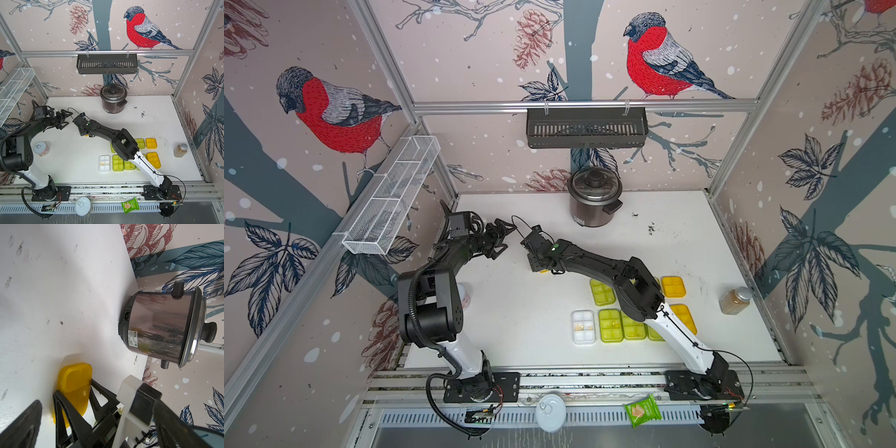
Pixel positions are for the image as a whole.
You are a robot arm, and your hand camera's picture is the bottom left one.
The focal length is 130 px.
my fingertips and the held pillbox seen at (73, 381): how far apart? 5.0 in
